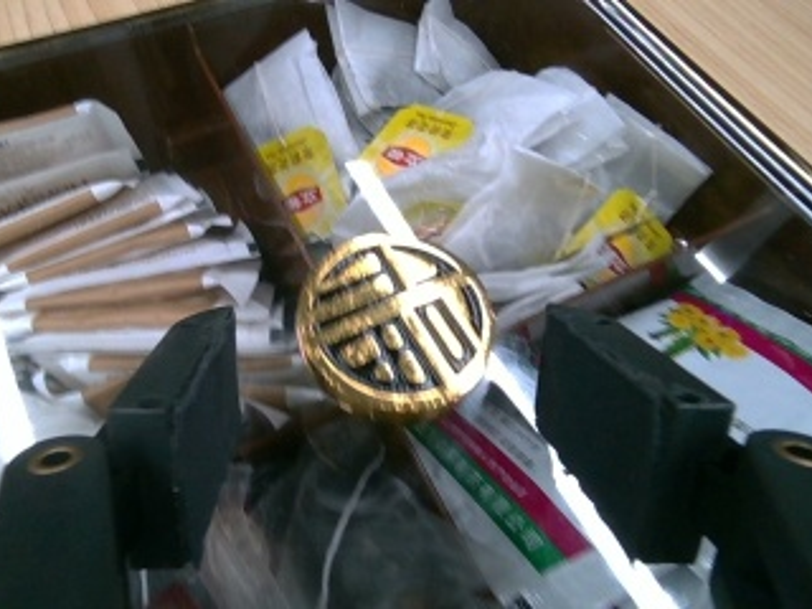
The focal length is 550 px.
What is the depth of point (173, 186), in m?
0.173
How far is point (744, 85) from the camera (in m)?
0.251
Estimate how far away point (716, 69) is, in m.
0.256
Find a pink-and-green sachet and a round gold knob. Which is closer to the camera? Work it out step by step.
Pink-and-green sachet: pixel (780, 343), depth ≈ 14.2 cm
Round gold knob: pixel (394, 328), depth ≈ 9.0 cm
Depths: 9.0 < 14.2
Closer to the camera: round gold knob
